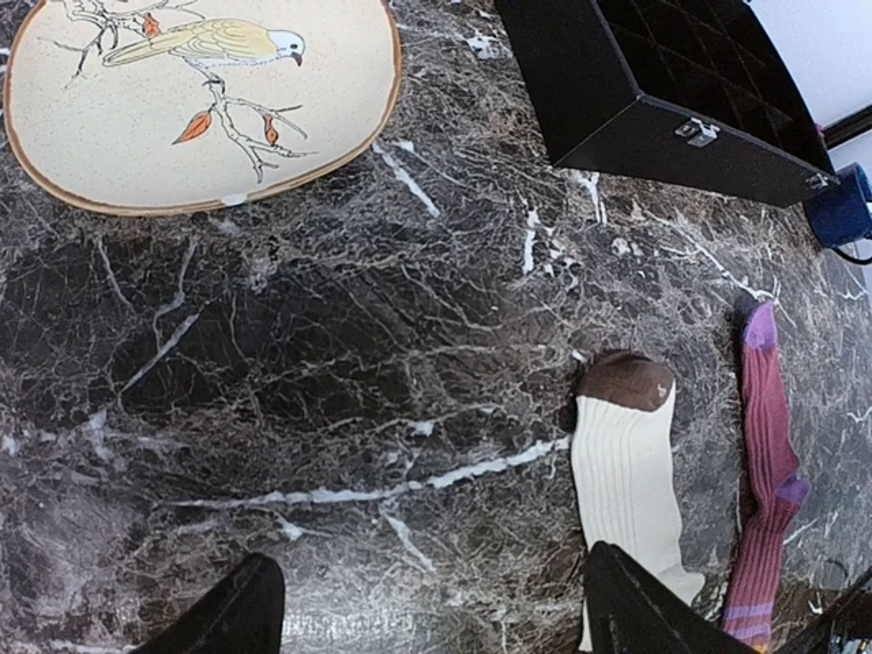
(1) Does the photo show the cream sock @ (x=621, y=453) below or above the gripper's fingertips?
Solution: above
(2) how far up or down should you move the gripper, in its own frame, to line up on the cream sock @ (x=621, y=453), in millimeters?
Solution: 72mm down
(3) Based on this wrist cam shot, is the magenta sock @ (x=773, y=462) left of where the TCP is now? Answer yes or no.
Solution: no
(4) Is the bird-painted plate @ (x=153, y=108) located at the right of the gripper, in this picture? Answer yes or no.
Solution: no
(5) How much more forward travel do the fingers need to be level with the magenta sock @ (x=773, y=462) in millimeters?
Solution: 161mm
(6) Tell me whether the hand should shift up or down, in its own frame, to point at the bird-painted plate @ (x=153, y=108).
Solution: up
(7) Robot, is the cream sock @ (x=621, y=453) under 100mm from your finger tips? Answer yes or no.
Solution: no
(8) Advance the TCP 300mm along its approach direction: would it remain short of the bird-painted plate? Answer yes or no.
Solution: no
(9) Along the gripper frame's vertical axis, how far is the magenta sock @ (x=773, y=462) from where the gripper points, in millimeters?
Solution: 131mm down
